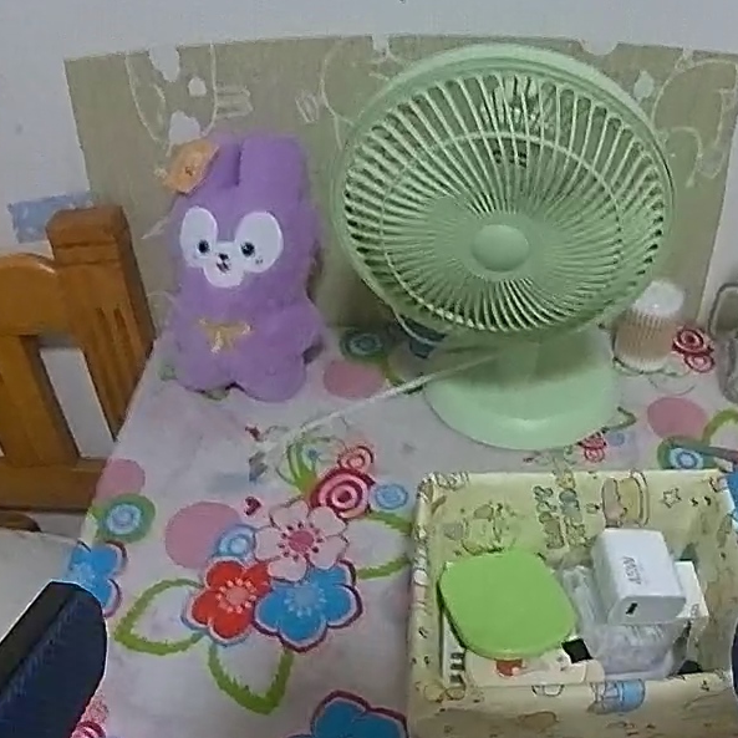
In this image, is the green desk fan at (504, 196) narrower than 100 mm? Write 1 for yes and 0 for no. 0
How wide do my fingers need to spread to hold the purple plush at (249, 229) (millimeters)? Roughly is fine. Around 114 mm.
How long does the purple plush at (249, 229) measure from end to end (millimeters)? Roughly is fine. Around 222 mm.
